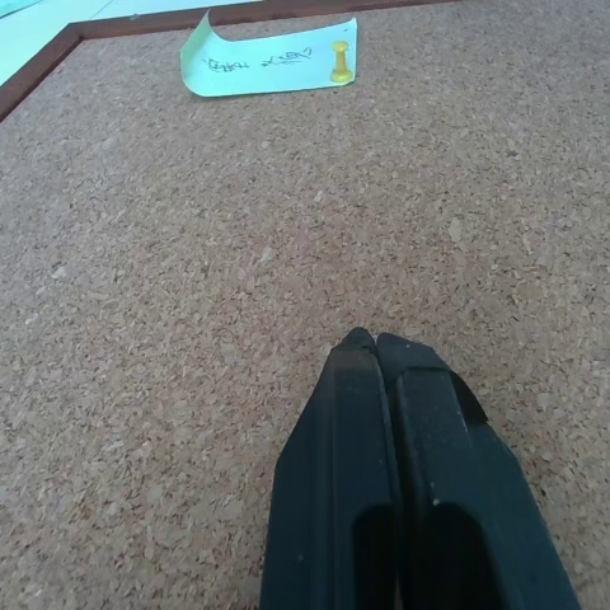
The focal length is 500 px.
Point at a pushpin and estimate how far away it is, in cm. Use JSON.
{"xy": [342, 75], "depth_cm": 18.2}
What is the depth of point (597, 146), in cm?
13.7
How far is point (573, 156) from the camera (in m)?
0.136
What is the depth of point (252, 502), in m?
0.091
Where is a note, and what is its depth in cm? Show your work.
Position in the image: (289, 62)
Edge pixels: (181, 54), (355, 54)
Apparent span = 355 - 181 = 174 px
Real span ~ 7.1 cm
Depth = focal length * real span / apparent span = 500 * 7.1 / 174 = 20.4 cm
